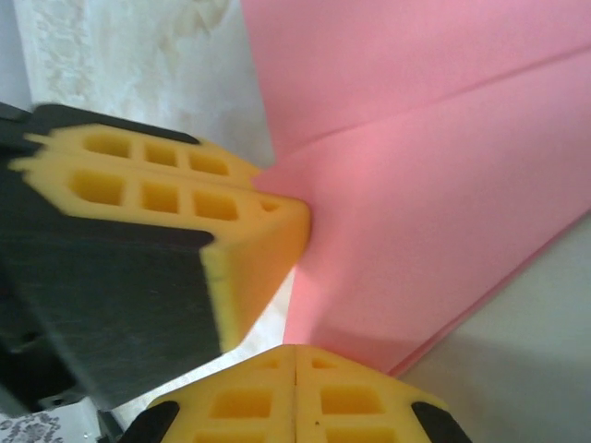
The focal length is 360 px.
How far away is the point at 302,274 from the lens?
0.354 feet

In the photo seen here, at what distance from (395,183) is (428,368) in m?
0.042

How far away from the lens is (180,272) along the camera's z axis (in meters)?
0.065

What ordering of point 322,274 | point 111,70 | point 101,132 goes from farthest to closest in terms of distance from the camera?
point 111,70 → point 322,274 → point 101,132

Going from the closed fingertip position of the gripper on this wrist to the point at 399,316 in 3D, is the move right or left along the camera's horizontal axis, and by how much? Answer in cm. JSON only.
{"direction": "right", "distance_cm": 2.3}

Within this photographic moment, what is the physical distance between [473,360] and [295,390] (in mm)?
36

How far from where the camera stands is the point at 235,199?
82mm

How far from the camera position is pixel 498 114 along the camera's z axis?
0.206 ft

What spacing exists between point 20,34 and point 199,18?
0.505 meters

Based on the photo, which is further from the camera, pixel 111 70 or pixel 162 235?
pixel 111 70

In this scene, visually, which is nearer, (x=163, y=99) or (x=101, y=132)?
(x=101, y=132)

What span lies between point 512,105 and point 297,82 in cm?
5.6

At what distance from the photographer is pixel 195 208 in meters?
0.077

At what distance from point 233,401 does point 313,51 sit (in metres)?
0.084

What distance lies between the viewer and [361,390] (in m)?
0.070

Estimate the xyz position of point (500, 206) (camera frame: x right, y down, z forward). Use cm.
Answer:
(3.7, -0.3, 6.5)

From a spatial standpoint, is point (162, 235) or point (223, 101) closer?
point (162, 235)

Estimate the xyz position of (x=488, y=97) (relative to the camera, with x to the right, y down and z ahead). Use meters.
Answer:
(0.034, -0.023, 0.064)

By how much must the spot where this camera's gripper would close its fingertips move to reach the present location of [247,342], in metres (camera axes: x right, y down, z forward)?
(-0.020, 0.011, 0.048)

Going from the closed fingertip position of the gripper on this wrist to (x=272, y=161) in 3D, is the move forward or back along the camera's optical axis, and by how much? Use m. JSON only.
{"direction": "forward", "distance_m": 0.019}

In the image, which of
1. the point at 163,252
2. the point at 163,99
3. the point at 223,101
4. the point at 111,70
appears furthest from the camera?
the point at 111,70

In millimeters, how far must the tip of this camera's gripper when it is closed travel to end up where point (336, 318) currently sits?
16

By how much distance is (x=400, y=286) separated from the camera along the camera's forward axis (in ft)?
0.272

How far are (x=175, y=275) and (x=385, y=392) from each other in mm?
44

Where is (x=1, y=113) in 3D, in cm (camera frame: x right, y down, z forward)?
(-6.0, -2.3, 7.3)

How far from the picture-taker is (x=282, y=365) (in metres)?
0.078

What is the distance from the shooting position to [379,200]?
0.084 meters
